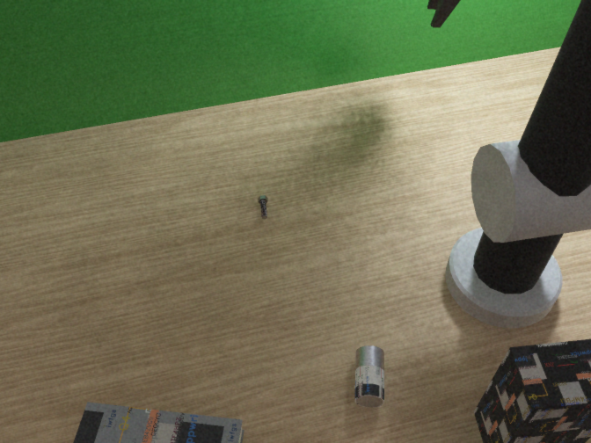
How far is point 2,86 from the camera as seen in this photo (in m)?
0.899

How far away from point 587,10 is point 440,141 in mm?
497

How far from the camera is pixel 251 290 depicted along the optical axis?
793mm

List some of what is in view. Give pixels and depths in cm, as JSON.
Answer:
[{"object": "box", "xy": [550, 394], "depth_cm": 54.0}, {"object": "battery", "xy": [369, 376], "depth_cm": 68.1}]

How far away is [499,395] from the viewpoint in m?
0.608

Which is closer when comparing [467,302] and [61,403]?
[61,403]

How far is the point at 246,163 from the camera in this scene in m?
0.942

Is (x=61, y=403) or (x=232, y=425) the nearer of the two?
(x=232, y=425)

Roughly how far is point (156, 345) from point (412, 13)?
0.656 m

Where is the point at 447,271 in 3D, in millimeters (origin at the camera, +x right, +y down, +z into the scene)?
(197, 64, 793)

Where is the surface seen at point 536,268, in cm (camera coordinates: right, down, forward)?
(27.9, 5.5, 70.9)

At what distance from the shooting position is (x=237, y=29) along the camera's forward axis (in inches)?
36.60

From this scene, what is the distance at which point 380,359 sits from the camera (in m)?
0.699

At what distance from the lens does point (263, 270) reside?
0.813 meters

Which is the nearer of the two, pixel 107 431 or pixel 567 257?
pixel 107 431

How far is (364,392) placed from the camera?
67.0cm

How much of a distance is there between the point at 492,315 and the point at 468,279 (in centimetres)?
5.3

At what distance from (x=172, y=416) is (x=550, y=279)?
0.482 m
